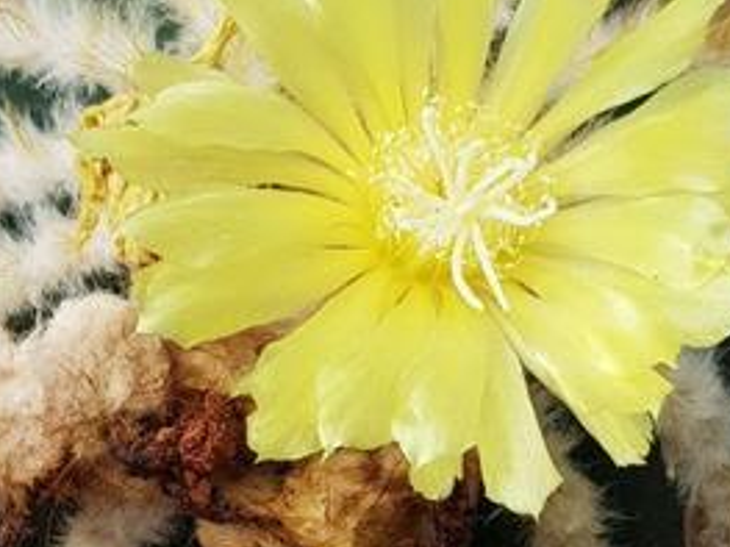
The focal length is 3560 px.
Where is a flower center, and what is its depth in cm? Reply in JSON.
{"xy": [459, 198], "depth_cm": 25.5}
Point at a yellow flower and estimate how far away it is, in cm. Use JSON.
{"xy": [445, 170], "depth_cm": 25.9}
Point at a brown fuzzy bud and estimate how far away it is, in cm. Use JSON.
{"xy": [59, 401], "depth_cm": 26.5}
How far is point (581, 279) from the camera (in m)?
0.258
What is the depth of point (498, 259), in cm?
25.9
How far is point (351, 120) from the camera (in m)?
0.262
